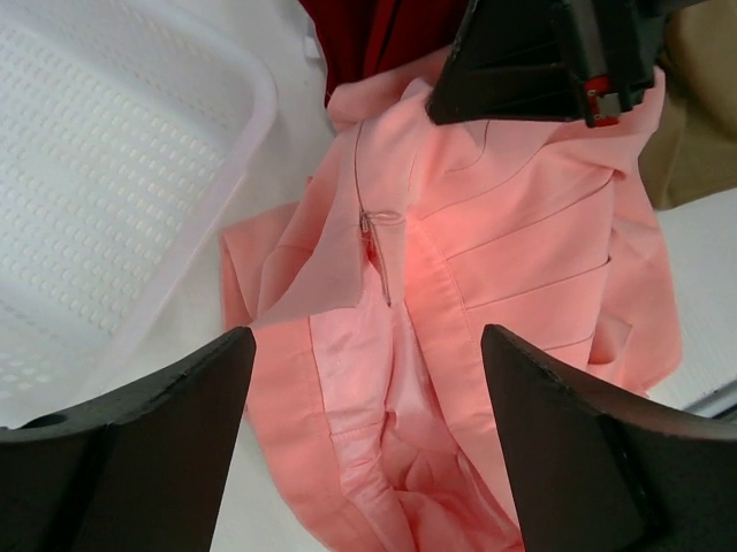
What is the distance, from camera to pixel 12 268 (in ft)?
1.149

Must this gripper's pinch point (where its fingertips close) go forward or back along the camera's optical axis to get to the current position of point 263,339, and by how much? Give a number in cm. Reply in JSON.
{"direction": "forward", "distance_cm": 10.7}

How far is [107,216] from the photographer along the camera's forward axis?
0.356 metres

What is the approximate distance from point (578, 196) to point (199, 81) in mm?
268

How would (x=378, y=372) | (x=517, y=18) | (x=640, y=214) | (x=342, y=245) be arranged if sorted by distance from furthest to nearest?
(x=640, y=214), (x=378, y=372), (x=342, y=245), (x=517, y=18)

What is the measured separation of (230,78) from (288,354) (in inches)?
7.02

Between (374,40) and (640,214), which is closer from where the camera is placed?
(374,40)

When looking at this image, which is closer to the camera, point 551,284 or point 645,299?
point 551,284

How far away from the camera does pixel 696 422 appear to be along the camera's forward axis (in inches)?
2.65

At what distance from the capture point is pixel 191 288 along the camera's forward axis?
354mm

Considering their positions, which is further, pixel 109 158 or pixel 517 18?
pixel 109 158

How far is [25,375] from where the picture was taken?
1.017 feet

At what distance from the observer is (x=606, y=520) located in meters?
0.072

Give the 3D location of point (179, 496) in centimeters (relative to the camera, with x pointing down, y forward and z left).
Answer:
(4.6, 9.1, 4.0)

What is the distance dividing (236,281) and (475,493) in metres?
0.227

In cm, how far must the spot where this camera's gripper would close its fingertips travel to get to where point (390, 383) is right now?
15.3

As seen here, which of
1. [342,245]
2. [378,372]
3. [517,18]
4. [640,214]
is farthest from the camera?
[640,214]

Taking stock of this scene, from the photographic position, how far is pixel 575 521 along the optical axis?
8.2 centimetres

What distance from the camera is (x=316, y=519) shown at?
0.858ft

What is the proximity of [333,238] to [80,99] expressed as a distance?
12.06 inches

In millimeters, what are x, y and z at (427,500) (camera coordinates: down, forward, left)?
(154, 301, -39)

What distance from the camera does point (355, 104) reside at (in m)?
0.315

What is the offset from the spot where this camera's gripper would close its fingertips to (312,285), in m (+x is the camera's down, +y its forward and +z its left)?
(-0.013, 0.049, 0.024)

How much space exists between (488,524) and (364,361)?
134mm

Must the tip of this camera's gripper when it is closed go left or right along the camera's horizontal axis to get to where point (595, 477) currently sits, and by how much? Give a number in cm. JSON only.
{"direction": "right", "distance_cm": 4.0}

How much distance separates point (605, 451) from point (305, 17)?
1.334ft

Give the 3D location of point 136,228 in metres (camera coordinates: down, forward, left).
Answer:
(-0.037, 0.356, 0.187)
